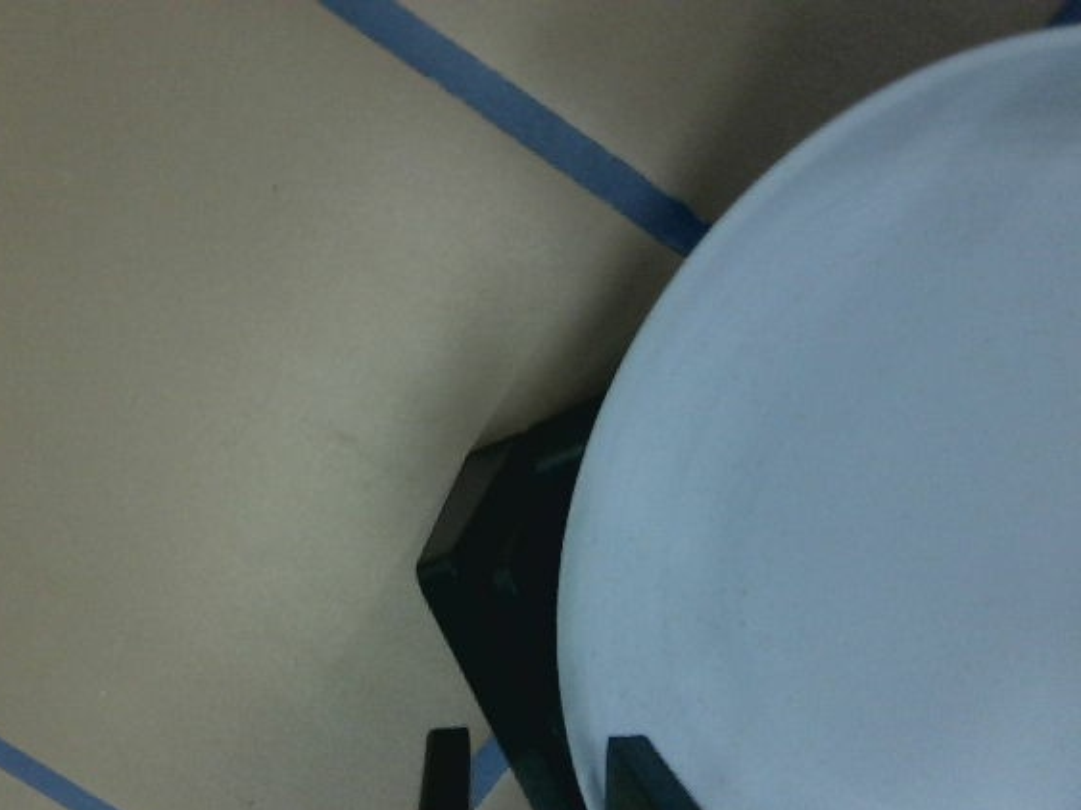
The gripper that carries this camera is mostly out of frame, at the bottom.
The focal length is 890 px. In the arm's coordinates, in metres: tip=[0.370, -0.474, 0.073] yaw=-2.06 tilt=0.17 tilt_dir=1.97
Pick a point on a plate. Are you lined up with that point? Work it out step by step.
Plate: at (822, 557)
Going straight down, the gripper lands at: (541, 778)
Gap right in the picture ≈ 0.058 m
Gap up in the picture ≈ 0.027 m
Picture right, in the arm's axes = (cos(yaw), sin(yaw)) = (cos(-2.06), sin(-2.06)) = (-0.470, -0.883)
Picture up, in the arm's axes = (-sin(yaw), cos(yaw)) = (0.883, -0.470)
Move = gap right × picture right + gap up × picture up = 0.058 × (-0.470, -0.883) + 0.027 × (0.883, -0.470) = (-0.003, -0.064) m
New position = tip + move = (0.370, -0.474) + (-0.003, -0.064) = (0.367, -0.538) m
Length of the move = √((-0.003)² + (-0.064)²) = 0.064 m
Lined up (within 0.02 m)? 0.064 ≥ 0.02, so no
